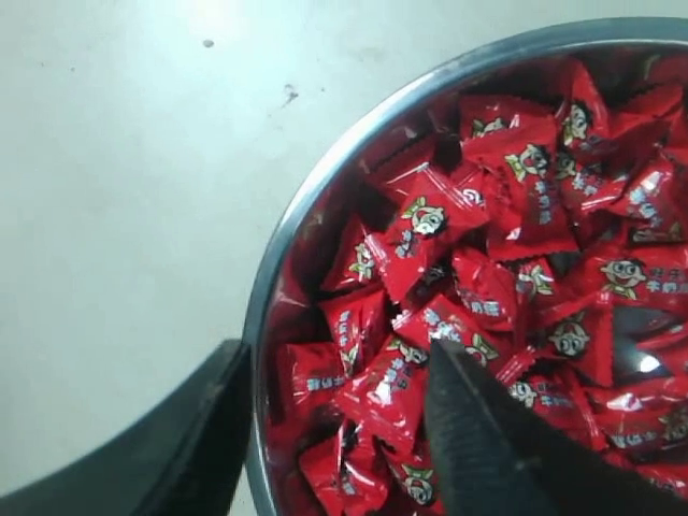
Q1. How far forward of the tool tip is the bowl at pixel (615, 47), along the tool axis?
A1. 0.070 metres.

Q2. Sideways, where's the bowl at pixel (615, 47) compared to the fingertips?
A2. 0.084 metres right.

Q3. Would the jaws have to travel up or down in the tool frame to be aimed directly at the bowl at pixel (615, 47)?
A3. Up.

